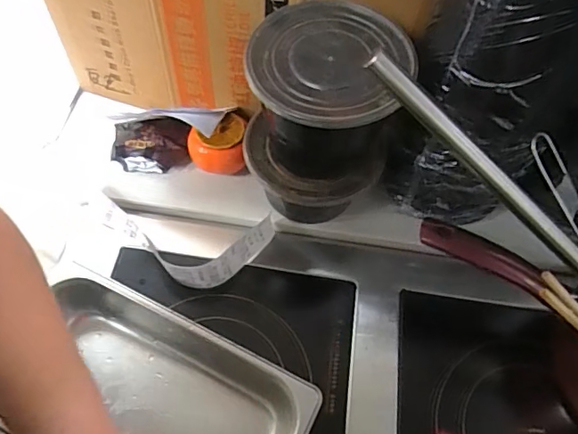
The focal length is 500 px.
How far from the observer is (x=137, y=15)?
1.965ft

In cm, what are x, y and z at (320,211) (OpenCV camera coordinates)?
(4.0, -0.7, 65.7)

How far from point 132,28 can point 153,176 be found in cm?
19.2

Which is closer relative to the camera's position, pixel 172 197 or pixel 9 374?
pixel 9 374

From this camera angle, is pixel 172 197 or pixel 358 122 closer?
pixel 358 122

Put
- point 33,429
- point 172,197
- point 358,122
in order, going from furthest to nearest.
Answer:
point 172,197 > point 358,122 > point 33,429

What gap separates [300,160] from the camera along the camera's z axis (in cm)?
59.5

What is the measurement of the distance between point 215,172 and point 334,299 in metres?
0.301

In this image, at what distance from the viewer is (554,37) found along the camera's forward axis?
1.354 ft

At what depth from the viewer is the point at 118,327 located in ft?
1.924

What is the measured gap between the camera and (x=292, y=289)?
840 millimetres

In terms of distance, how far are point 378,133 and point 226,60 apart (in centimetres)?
21.6

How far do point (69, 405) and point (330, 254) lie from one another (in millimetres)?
471

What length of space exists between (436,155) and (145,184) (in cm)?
38.3

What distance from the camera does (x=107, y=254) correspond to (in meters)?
0.669

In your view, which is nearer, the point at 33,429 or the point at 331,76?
the point at 33,429

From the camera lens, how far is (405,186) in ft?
2.112

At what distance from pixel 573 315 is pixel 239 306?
0.361 metres

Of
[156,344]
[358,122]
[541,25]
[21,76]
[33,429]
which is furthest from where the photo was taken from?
[21,76]

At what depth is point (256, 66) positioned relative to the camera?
19.68 inches

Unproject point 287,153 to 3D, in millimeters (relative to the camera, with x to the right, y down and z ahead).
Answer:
(-2, -75, 594)

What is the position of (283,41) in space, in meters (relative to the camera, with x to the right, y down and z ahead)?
(-0.006, -0.182, 0.523)

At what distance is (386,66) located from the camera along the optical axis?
0.415 m
